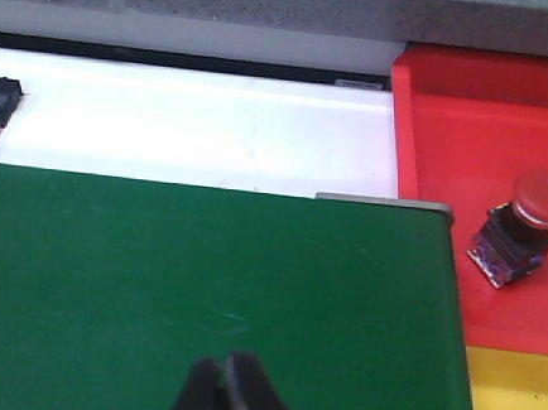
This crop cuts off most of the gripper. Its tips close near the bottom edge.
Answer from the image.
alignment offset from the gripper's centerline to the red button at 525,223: Right 17.1cm, down 4.5cm.
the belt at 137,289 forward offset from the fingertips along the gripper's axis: 18.5cm.
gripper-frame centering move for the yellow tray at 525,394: Right 17.2cm, down 13.7cm.
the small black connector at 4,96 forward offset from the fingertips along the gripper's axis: 36.9cm.
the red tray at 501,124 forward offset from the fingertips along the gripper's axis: 37.6cm.
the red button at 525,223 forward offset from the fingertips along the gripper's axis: 23.0cm.
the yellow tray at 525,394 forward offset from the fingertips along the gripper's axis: 19.8cm.
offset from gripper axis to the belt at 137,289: Left 4.3cm, down 6.3cm.
